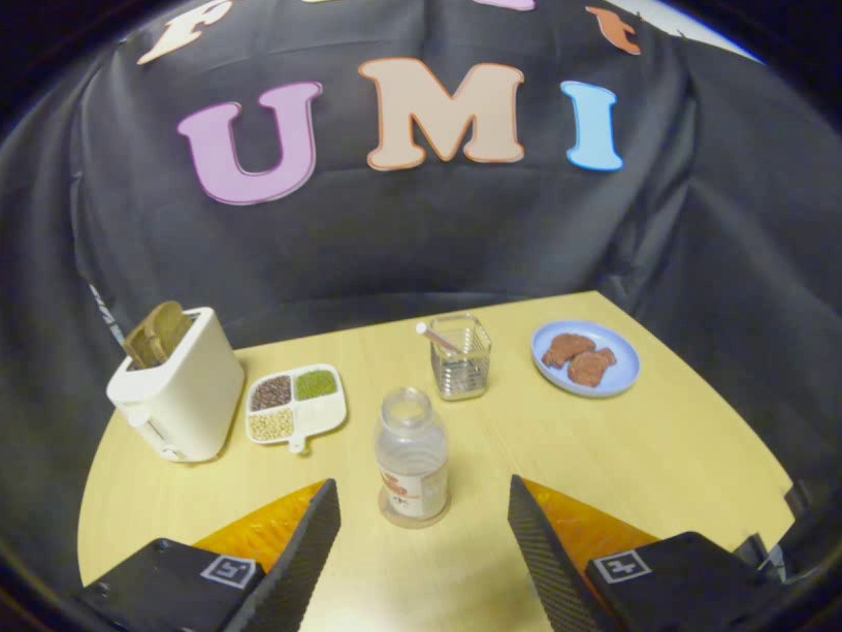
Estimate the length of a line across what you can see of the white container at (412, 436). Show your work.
Real span ≈ 5.7 cm
Opposite edges: (376, 457), (447, 455)
Span in pixels = √((447 - 376)² + (457 - 455)²) = 71 px
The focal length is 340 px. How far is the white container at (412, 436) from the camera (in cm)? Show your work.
Distance from the camera = focal length · real span / span in pixels = 340 · 5.7 / 71 = 27.3 cm
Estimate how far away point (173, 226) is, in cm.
51.3
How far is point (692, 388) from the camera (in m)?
0.49
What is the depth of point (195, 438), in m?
0.35
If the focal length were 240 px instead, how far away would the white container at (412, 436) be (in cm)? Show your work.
Distance from the camera = focal length · real span / span in pixels = 240 · 5.7 / 71 = 19.3 cm
